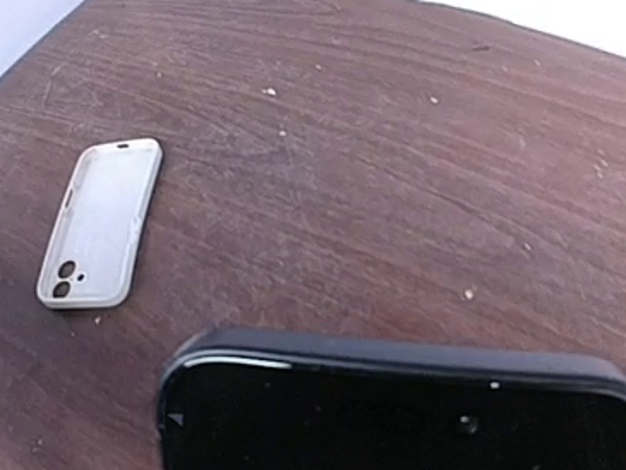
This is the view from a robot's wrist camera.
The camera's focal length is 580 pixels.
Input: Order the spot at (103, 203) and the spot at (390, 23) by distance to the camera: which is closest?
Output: the spot at (103, 203)
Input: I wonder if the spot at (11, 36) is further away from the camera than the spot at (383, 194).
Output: yes
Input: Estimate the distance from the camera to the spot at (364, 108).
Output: 46.0 cm
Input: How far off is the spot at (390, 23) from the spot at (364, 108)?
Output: 12.4 cm
